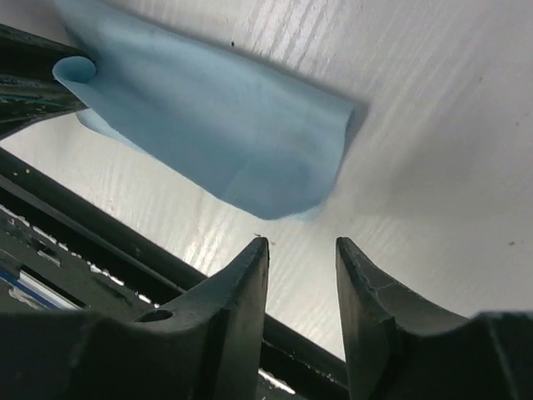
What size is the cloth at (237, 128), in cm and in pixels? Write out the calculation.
Actual size ~ 12.6 cm
Edge pixels: (72, 57), (339, 172)
Apparent size = sqrt((339 - 72)**2 + (172 - 57)**2) = 291 px
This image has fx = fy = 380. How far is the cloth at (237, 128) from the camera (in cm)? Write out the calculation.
Depth = focal length * actual size / apparent size = 380 * 12.6 / 291 = 16.5 cm
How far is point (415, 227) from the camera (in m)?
0.158
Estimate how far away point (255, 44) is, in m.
0.147
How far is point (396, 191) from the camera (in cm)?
15.4
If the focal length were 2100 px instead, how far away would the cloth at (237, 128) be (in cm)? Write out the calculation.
Depth = focal length * actual size / apparent size = 2100 * 12.6 / 291 = 90.9 cm
